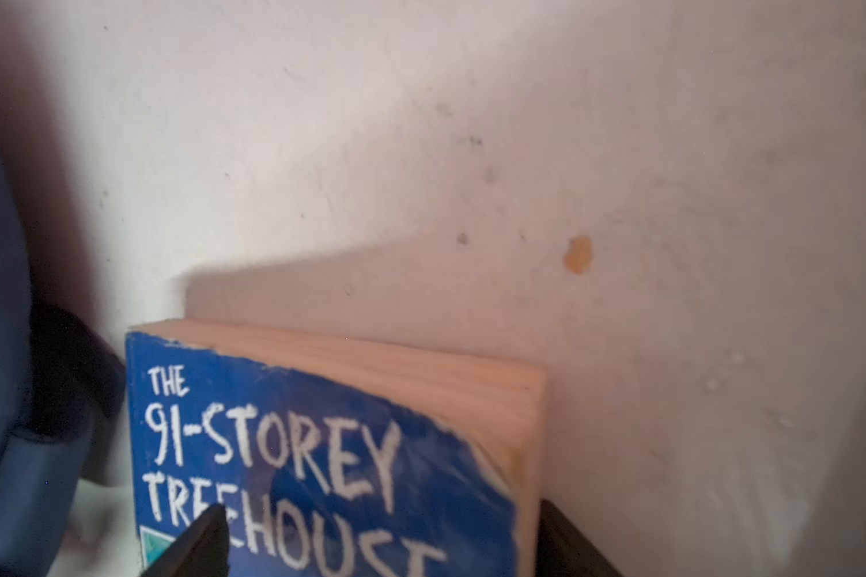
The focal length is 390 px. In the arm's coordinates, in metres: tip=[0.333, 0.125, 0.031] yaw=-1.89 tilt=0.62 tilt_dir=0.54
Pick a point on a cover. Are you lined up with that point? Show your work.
Cover: pixel (326, 467)
Spot straight below the gripper: (375, 523)
Error right in the image ≈ -0.006 m
Error up in the image ≈ 0.018 m
Image right, in the arm's axes = (cos(yaw), sin(yaw)) = (cos(-1.89), sin(-1.89)) = (-0.314, -0.949)
Image up, in the arm's axes = (-sin(yaw), cos(yaw)) = (0.949, -0.314)
Move = error right · image right + error up · image up = -0.006 · (-0.314, -0.949) + 0.018 · (0.949, -0.314) = (0.019, 0.000) m
Goal = tip + move = (0.333, 0.125) + (0.019, 0.000) = (0.352, 0.125) m
Distance to move = √(0.019² + 0.000²) = 0.019 m
Lined up (within 0.02 m)? 0.019 < 0.02, so yes
